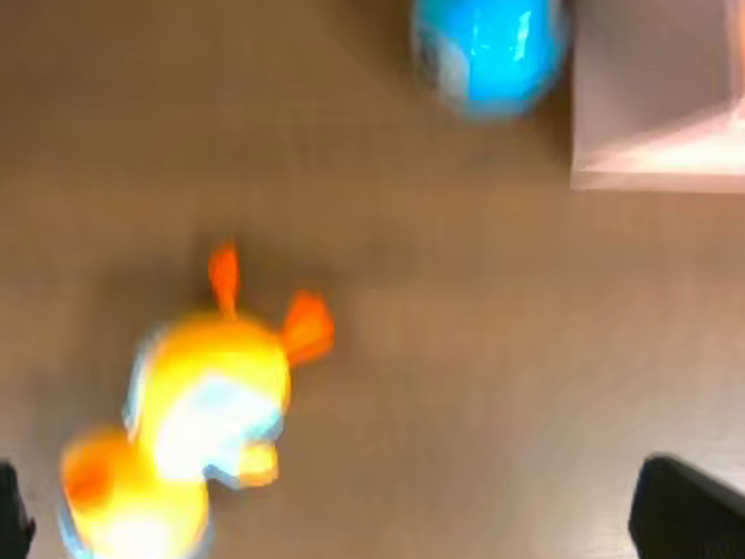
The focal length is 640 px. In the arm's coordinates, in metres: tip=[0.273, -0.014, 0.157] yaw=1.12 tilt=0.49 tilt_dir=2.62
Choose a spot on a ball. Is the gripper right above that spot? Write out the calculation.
Ball: pixel (494, 20)
Spot straight below the gripper: (316, 362)
Offset right in the image: about 0.059 m
Offset up in the image: about 0.122 m
Image right, in the arm's axes = (cos(yaw), sin(yaw)) = (cos(1.12), sin(1.12)) = (0.436, 0.900)
Image up, in the arm's axes = (-sin(yaw), cos(yaw)) = (-0.900, 0.436)
Move = offset right * image right + offset up * image up = 0.059 * (0.436, 0.900) + 0.122 * (-0.900, 0.436) = (-0.084, 0.106) m
New position = tip + move = (0.273, -0.014) + (-0.084, 0.106) = (0.189, 0.092) m
Length of the move = sqrt((-0.084)^2 + 0.106^2) = 0.135 m
Lined up (within 0.02 m)? 0.135 >= 0.02, so no
